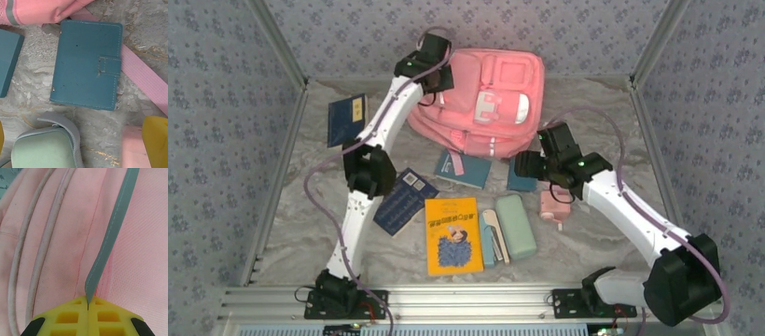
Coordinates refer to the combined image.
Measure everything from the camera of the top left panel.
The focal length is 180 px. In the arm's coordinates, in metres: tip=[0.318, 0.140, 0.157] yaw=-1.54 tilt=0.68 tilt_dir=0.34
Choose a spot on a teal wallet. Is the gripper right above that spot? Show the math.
Teal wallet: at (87, 64)
Where the gripper would land: (97, 108)
Gap right in the image ≈ -0.009 m
Gap up in the image ≈ 0.051 m
Image right, in the arm's axes = (cos(yaw), sin(yaw)) = (cos(-1.54), sin(-1.54)) = (0.031, -1.000)
Image up, in the arm's axes = (-sin(yaw), cos(yaw)) = (1.000, 0.031)
Move = gap right × image right + gap up × image up = -0.009 × (0.031, -1.000) + 0.051 × (1.000, 0.031) = (0.051, 0.011) m
New position = tip + move = (0.318, 0.140) + (0.051, 0.011) = (0.369, 0.151) m
Length of the move = √(0.051² + 0.011²) = 0.052 m
Lined up (within 0.02 m)? 0.052 ≥ 0.02, so no
